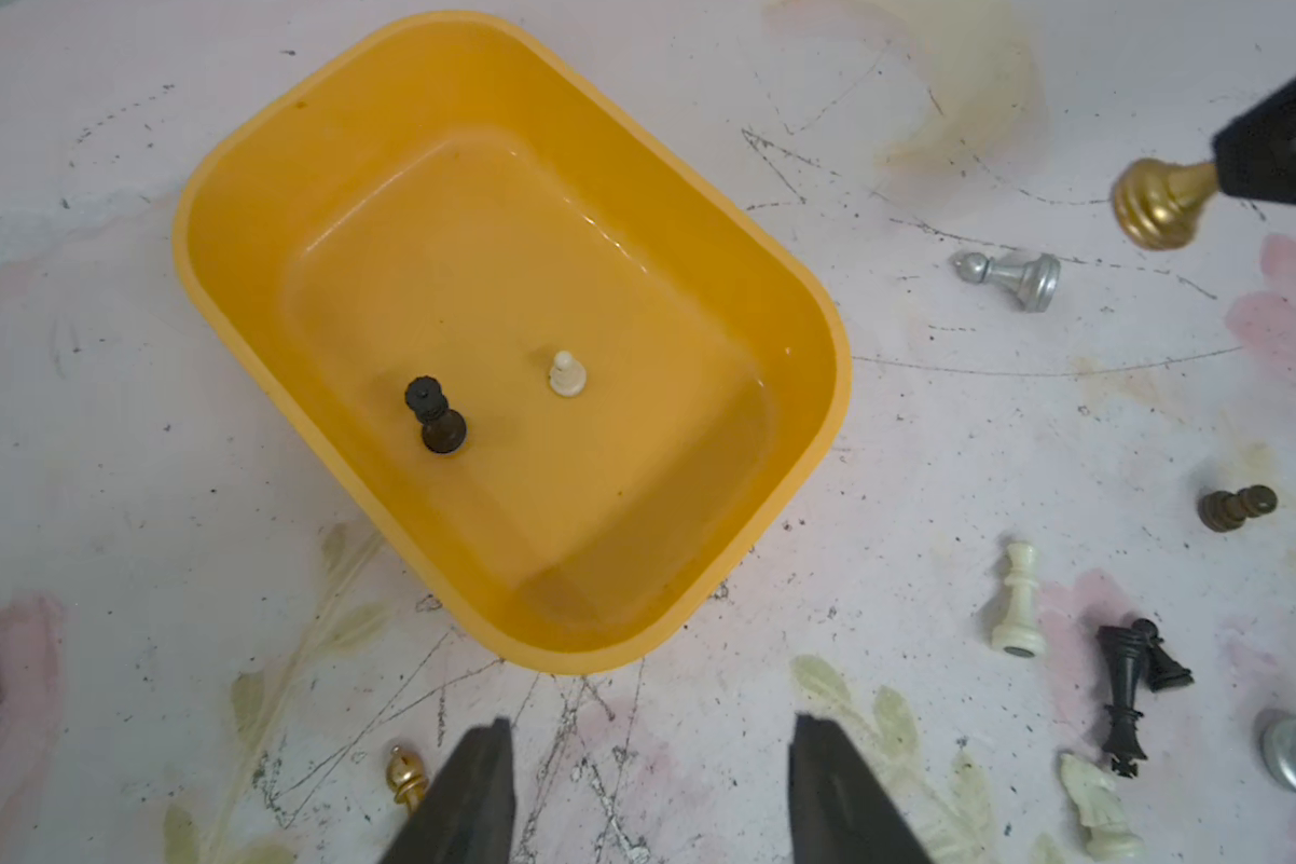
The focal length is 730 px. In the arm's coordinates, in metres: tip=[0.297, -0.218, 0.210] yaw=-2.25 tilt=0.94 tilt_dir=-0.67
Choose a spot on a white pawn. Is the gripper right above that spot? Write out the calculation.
White pawn: pixel (1015, 635)
Spot straight below the gripper: (660, 755)
Gap right in the picture ≈ 0.132 m
Gap up in the picture ≈ 0.036 m
Picture right, in the arm's axes = (cos(yaw), sin(yaw)) = (cos(-2.25), sin(-2.25)) = (-0.628, -0.778)
Picture up, in the arm's axes = (-sin(yaw), cos(yaw)) = (0.778, -0.628)
Move = gap right · picture right + gap up · picture up = 0.132 · (-0.628, -0.778) + 0.036 · (0.778, -0.628) = (-0.055, -0.125) m
New position = tip + move = (0.297, -0.218) + (-0.055, -0.125) = (0.242, -0.343) m
Length of the move = √((-0.055)² + (-0.125)²) = 0.137 m
Lined up (within 0.02 m)? 0.137 ≥ 0.02, so no
